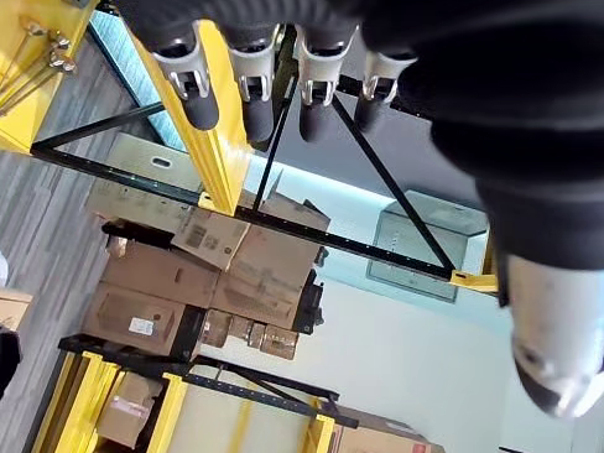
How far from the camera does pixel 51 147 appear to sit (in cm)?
80.4

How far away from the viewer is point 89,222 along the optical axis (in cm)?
144.8

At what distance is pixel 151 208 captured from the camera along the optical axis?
1.37 m

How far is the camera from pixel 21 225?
3.572ft

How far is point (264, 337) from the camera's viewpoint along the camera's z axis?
6.113ft

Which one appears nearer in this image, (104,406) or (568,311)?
(568,311)

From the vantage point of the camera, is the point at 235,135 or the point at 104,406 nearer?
the point at 235,135

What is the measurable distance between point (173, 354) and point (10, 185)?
1028mm

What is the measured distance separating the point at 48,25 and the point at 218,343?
1485 millimetres

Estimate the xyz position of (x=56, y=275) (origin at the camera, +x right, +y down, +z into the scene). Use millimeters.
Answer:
(-884, 176, 1345)

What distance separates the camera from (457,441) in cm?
212.2

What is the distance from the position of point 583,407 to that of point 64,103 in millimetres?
1252

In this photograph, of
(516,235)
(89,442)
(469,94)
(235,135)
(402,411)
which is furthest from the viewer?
(402,411)

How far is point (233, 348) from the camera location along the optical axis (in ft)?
6.51

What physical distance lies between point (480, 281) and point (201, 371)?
142.3cm

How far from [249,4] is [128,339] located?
1.85m

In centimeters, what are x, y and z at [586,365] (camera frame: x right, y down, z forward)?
(7.5, 3.7, 10.6)

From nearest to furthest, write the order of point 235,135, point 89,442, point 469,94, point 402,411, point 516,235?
point 469,94, point 516,235, point 235,135, point 89,442, point 402,411

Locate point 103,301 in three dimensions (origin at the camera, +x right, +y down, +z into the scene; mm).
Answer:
(-880, 331, 1663)

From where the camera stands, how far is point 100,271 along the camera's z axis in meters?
1.66

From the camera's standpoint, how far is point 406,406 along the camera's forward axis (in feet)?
6.89

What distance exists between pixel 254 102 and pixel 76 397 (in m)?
1.77

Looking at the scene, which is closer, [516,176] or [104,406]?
[516,176]
